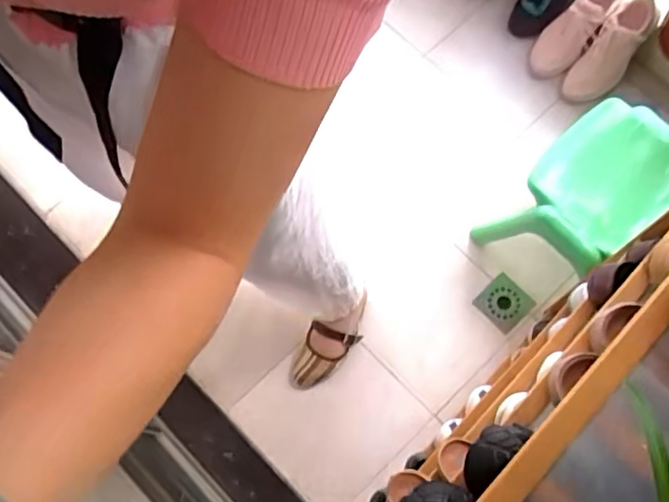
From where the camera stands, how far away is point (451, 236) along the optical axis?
54.48 inches

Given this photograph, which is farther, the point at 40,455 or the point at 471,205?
the point at 471,205

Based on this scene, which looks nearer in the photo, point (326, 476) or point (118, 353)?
point (118, 353)

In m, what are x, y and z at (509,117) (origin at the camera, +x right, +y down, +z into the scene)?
(0.404, -0.301, 1.450)

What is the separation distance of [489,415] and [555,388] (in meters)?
0.21

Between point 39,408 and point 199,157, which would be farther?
point 199,157

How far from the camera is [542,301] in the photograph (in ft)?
4.17

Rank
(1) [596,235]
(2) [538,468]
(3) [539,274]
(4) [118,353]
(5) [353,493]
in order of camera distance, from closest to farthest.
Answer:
(4) [118,353], (2) [538,468], (1) [596,235], (5) [353,493], (3) [539,274]

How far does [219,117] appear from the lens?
284mm

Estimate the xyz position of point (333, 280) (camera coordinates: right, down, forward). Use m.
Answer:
(-0.001, 0.050, 0.986)

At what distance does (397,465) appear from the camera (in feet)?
3.80

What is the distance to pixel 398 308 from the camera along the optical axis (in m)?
1.31

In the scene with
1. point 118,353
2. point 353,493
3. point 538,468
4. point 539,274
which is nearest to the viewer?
point 118,353

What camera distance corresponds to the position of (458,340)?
126.4 cm

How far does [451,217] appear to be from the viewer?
1.41 m

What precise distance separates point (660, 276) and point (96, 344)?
1.913ft

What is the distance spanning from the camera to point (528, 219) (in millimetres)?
1115

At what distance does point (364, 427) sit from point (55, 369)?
998 millimetres

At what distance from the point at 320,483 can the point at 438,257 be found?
549mm

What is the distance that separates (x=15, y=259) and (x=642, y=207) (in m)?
1.21

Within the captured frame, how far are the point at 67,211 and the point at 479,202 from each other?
904mm

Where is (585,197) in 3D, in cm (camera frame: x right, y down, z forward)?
(43.1, -8.9, 106.4)

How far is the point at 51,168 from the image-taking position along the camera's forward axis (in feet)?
4.46
